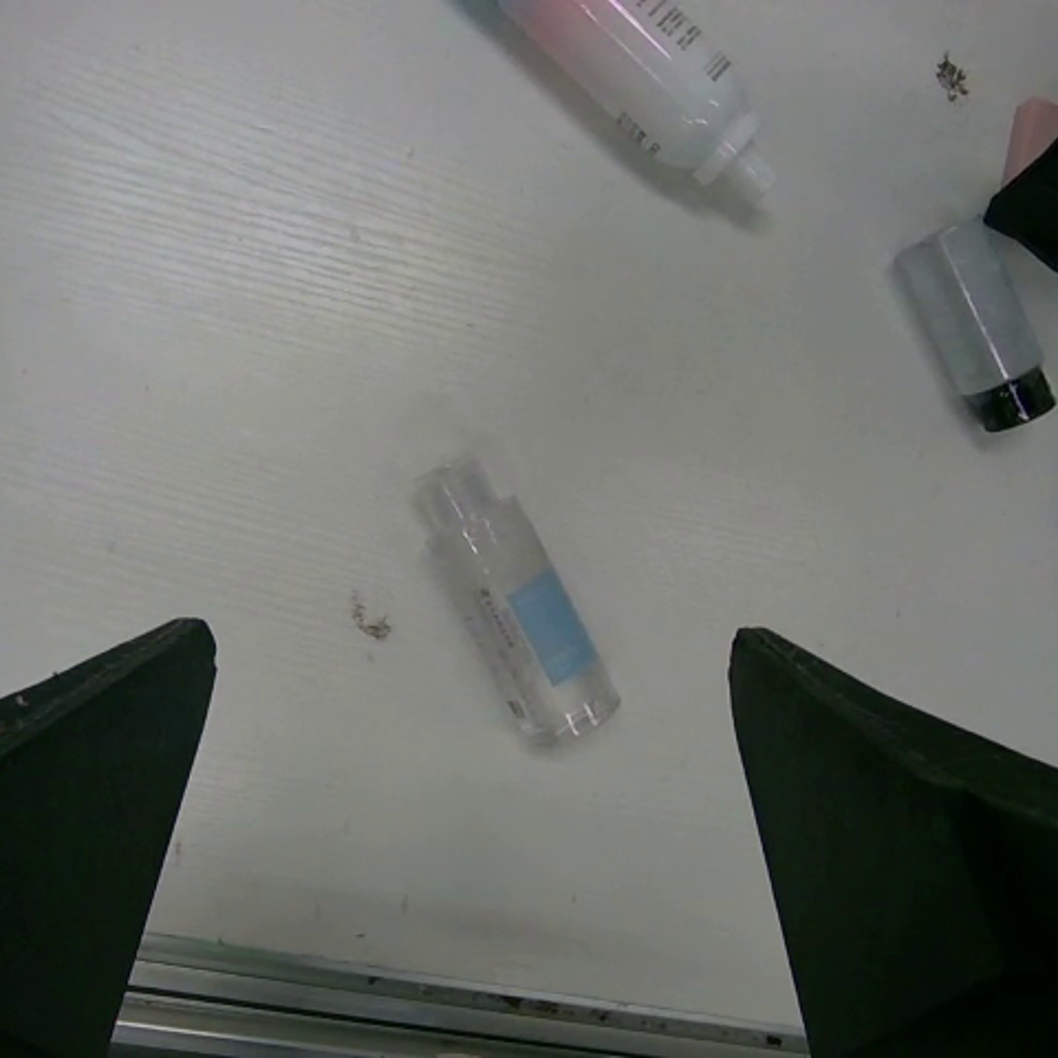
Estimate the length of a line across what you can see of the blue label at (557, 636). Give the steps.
Actual span ≈ 3.8 cm
Edges: (531, 585), (577, 673)
Span in the image = √((577 − 531)² + (673 − 585)²) = 99 px
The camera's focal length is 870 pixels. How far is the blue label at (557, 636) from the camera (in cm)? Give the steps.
Distance = focal length × actual span ÷ span in the image = 870 × 3.8 ÷ 99 = 33.4 cm
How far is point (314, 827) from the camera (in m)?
0.347
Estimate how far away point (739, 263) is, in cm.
37.1
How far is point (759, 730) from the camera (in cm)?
13.2
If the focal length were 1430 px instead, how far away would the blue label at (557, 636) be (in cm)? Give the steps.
Distance = focal length × actual span ÷ span in the image = 1430 × 3.8 ÷ 99 = 54.9 cm
